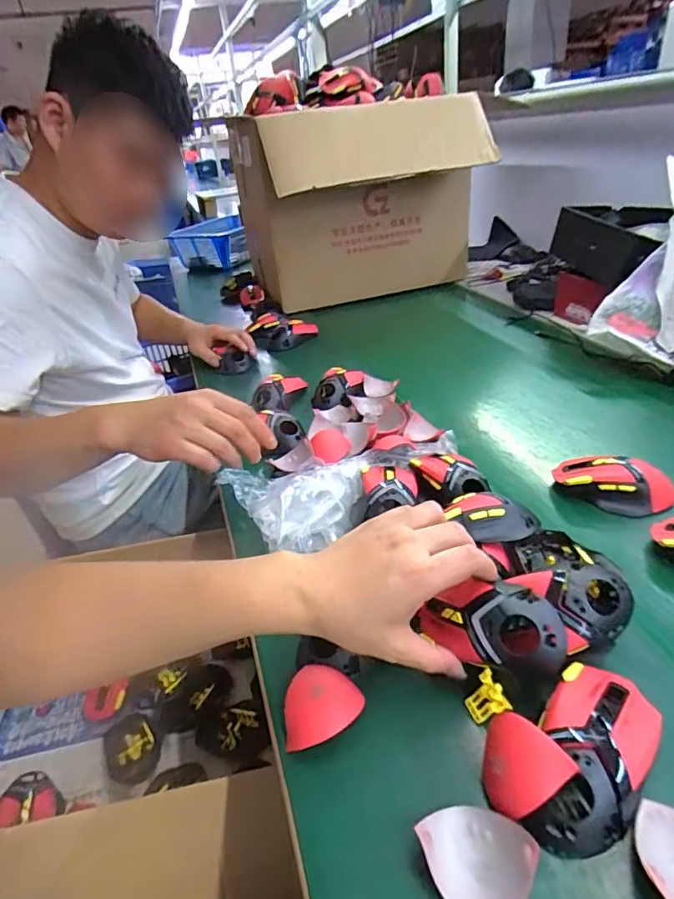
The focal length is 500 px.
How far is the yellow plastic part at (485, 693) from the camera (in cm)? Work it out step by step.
Edge pixels: (485, 667), (508, 711)
Real size ≈ 3.6 cm
Size in the image = √((508 - 485)² + (711 - 667)²) = 50 px
Depth = focal length · real size / size in the image = 500 · 3.6 / 50 = 36.0 cm
